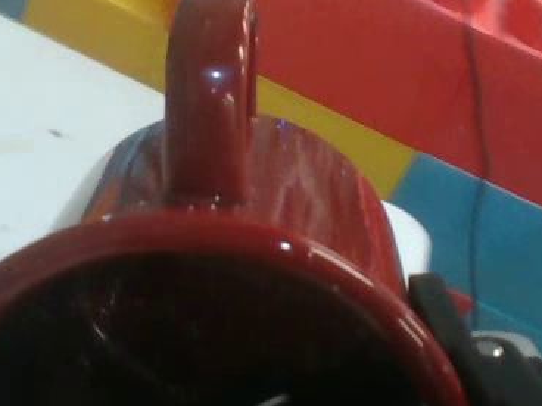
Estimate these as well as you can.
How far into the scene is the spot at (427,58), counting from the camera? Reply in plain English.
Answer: Approximately 86.8 cm.
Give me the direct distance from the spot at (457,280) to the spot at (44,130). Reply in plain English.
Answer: Roughly 57.7 cm in a straight line.
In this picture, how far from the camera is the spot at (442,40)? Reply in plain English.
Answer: Looks like 85.5 cm.
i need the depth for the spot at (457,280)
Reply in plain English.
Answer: I'd say 101.3 cm.
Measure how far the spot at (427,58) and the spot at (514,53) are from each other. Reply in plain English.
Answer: Around 8.0 cm, point to point.
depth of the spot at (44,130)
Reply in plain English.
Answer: That's 58.0 cm.
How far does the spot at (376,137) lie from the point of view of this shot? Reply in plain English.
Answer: That's 92.9 cm.
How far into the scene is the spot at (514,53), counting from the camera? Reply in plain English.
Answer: Looks like 85.1 cm.
